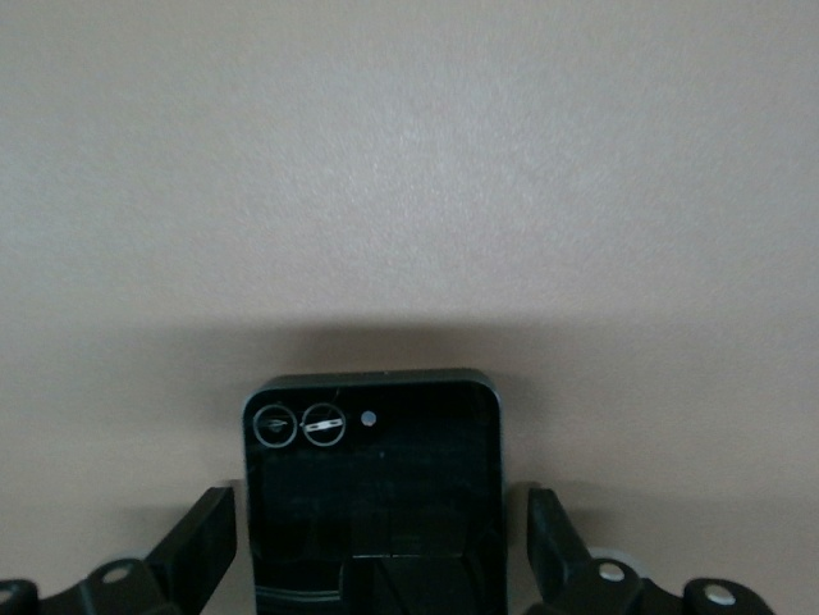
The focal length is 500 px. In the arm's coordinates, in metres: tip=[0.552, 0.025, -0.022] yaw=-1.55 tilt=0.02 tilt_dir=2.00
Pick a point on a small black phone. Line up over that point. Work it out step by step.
Small black phone: pixel (374, 492)
Where the gripper would land: (382, 500)
Offset right in the image ≈ 0.000 m
Offset up in the image ≈ 0.017 m
Image right, in the arm's axes = (cos(yaw), sin(yaw)) = (cos(-1.55), sin(-1.55)) = (0.021, -1.000)
Image up, in the arm's axes = (-sin(yaw), cos(yaw)) = (1.000, 0.021)
Move = offset right × image right + offset up × image up = 0.000 × (0.021, -1.000) + 0.017 × (1.000, 0.021) = (0.017, 0.000) m
Goal = tip + move = (0.552, 0.025) + (0.017, 0.000) = (0.569, 0.025) m
Length of the move = √(0.017² + 0.000²) = 0.017 m
Lined up before moving (within 0.02 m)? 0.017 < 0.02, so yes
